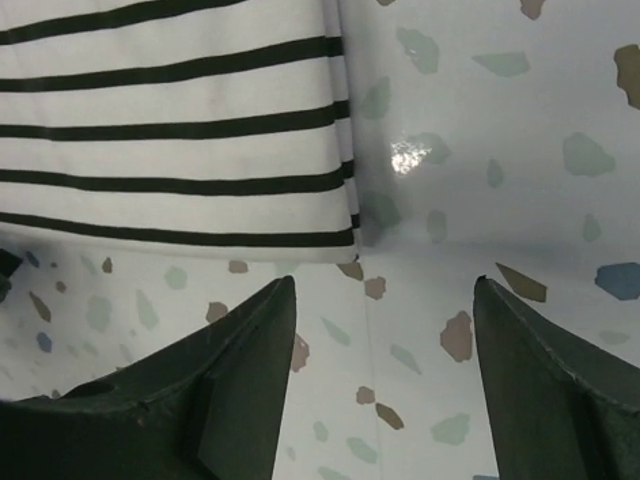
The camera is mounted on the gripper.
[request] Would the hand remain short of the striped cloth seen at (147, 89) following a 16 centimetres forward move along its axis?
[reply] No.
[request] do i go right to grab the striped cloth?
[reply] No.
